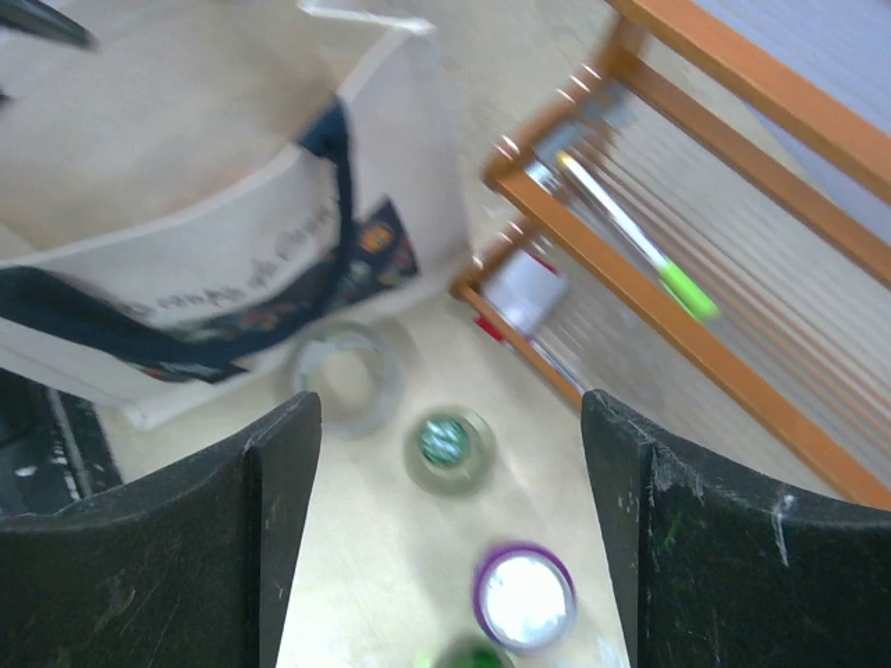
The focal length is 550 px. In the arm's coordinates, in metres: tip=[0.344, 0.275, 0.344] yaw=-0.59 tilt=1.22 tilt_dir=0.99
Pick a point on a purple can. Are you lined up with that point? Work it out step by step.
Purple can: pixel (524, 592)
Spot straight below the gripper: (463, 464)
Error right in the image: about 0.035 m
Error up in the image: about -0.073 m
Image right, in the arm's axes = (cos(yaw), sin(yaw)) = (cos(-0.59), sin(-0.59)) = (0.831, -0.556)
Image up, in the arm's axes = (-sin(yaw), cos(yaw)) = (0.556, 0.831)
Move = error right * image right + error up * image up = 0.035 * (0.831, -0.556) + (-0.073) * (0.556, 0.831) = (-0.012, -0.080) m
New position = tip + move = (0.344, 0.275) + (-0.012, -0.080) = (0.332, 0.195) m
Distance to move = sqrt((-0.012)^2 + (-0.080)^2) = 0.081 m
Lined up (within 0.02 m)? 0.081 >= 0.02, so no
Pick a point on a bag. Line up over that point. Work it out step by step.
Bag: pixel (149, 319)
Spot straight below the gripper: (463, 464)
Error right in the image: about -0.187 m
Error up in the image: about 0.085 m
Image right, in the arm's axes = (cos(yaw), sin(yaw)) = (cos(-0.59), sin(-0.59)) = (0.831, -0.556)
Image up, in the arm's axes = (-sin(yaw), cos(yaw)) = (0.556, 0.831)
Move = error right * image right + error up * image up = -0.187 * (0.831, -0.556) + 0.085 * (0.556, 0.831) = (-0.108, 0.175) m
New position = tip + move = (0.344, 0.275) + (-0.108, 0.175) = (0.236, 0.450) m
Distance to move = sqrt((-0.108)^2 + 0.175^2) = 0.206 m
Lined up to begin with (within 0.02 m)? 0.206 >= 0.02, so no
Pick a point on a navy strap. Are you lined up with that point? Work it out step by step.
Navy strap: pixel (38, 299)
Spot straight below the gripper: (463, 464)
Error right in the image: about -0.217 m
Error up in the image: about 0.078 m
Image right, in the arm's axes = (cos(yaw), sin(yaw)) = (cos(-0.59), sin(-0.59)) = (0.831, -0.556)
Image up, in the arm's axes = (-sin(yaw), cos(yaw)) = (0.556, 0.831)
Move = error right * image right + error up * image up = -0.217 * (0.831, -0.556) + 0.078 * (0.556, 0.831) = (-0.137, 0.185) m
New position = tip + move = (0.344, 0.275) + (-0.137, 0.185) = (0.207, 0.460) m
Distance to move = sqrt((-0.137)^2 + 0.185^2) = 0.230 m
Lined up (within 0.02 m)? 0.230 >= 0.02, so no
